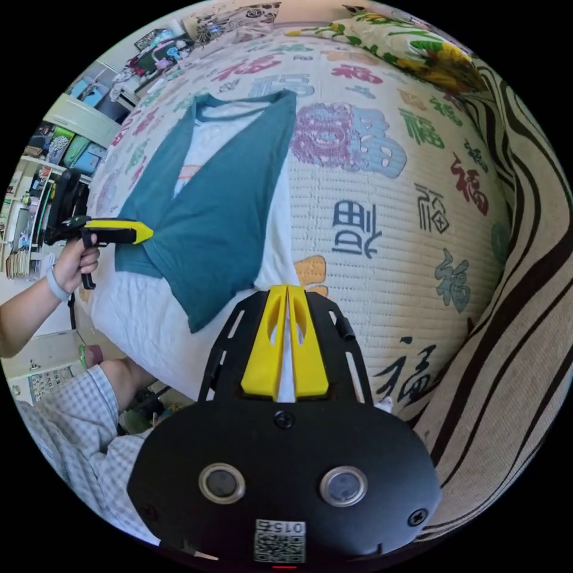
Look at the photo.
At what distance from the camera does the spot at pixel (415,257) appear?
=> Approximately 18.9 cm.
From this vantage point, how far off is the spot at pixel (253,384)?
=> Roughly 6.1 cm.
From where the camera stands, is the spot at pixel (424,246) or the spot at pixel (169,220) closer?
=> The spot at pixel (424,246) is in front.
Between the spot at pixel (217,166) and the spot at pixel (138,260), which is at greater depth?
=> It would be the spot at pixel (138,260).
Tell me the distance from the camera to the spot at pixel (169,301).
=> Maybe 24.9 cm.
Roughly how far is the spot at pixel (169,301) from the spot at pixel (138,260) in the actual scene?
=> About 12.2 cm apart.
